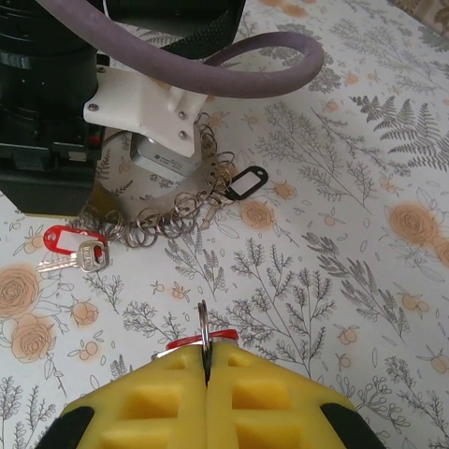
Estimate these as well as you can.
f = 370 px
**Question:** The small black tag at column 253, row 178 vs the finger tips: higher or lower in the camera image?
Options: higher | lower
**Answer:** higher

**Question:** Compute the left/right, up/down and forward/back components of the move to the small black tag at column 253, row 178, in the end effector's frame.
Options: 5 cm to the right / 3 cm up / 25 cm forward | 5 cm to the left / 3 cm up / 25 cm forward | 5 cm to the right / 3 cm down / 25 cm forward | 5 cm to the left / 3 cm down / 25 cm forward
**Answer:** 5 cm to the right / 3 cm down / 25 cm forward

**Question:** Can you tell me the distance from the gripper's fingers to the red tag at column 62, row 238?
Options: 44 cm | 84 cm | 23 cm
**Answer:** 23 cm

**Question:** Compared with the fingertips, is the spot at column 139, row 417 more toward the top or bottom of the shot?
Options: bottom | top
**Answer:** bottom

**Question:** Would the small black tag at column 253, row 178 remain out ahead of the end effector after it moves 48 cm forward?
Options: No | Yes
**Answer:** No

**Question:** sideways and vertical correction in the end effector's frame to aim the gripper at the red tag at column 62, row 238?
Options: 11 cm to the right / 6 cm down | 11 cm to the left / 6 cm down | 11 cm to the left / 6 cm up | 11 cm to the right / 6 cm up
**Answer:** 11 cm to the left / 6 cm down

